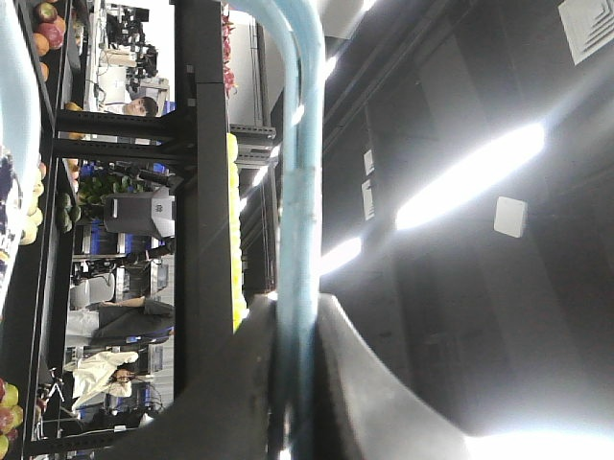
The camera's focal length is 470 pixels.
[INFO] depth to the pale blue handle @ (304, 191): 116 millimeters
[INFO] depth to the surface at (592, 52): 3127 millimeters
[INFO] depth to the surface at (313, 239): 113 millimeters
